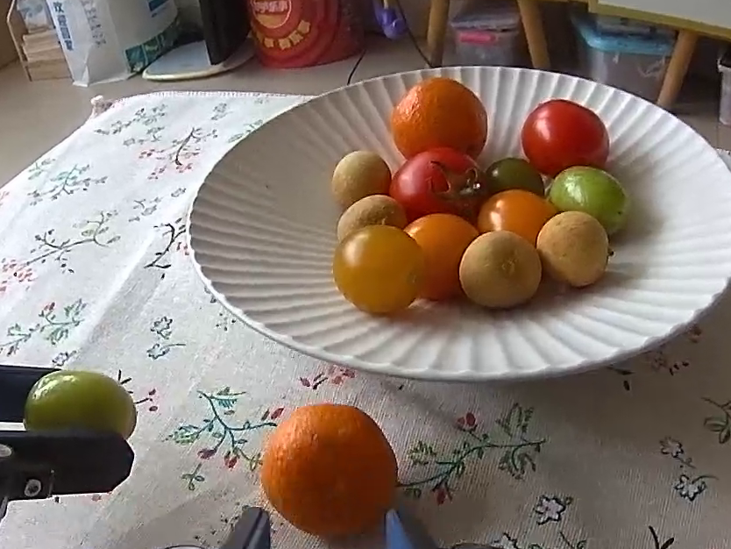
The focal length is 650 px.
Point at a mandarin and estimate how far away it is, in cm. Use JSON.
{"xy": [330, 481], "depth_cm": 16.4}
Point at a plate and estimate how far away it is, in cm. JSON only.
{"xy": [246, 293], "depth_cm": 20.2}
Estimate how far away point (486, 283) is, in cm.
20.0
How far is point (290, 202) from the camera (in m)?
0.26
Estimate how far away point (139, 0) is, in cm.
130.4
